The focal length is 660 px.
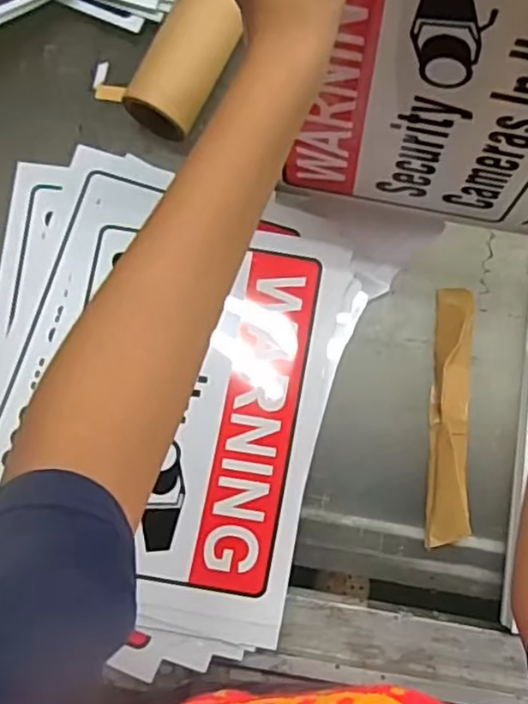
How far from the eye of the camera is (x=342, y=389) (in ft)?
2.054

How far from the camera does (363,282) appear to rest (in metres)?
0.644

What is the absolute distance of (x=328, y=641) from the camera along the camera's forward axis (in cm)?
59.5

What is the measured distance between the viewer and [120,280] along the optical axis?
32.4 centimetres

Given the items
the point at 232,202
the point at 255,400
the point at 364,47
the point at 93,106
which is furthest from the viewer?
the point at 93,106

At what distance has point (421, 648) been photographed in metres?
0.591

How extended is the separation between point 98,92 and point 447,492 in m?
0.534

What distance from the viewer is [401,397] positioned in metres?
0.628

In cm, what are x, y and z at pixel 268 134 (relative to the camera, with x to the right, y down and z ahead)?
(0.4, -10.4, 32.5)

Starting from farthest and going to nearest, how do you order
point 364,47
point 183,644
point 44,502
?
point 183,644 → point 364,47 → point 44,502

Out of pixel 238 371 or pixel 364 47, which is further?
pixel 238 371

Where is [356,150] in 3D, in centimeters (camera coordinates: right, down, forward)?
(8.2, -17.0, 56.8)

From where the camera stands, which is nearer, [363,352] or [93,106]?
[363,352]

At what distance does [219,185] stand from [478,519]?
1.425 feet

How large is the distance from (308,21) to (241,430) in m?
0.371

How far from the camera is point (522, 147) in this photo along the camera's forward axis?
50.4 centimetres

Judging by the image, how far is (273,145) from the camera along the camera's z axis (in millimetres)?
329

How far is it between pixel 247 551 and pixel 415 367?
23.6 centimetres

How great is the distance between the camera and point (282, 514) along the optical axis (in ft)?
1.890

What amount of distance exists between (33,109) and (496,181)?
469 mm

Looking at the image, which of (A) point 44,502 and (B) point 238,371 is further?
(B) point 238,371

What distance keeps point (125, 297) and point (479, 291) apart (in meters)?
0.427

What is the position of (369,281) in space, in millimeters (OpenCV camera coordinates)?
(106, -67, 645)
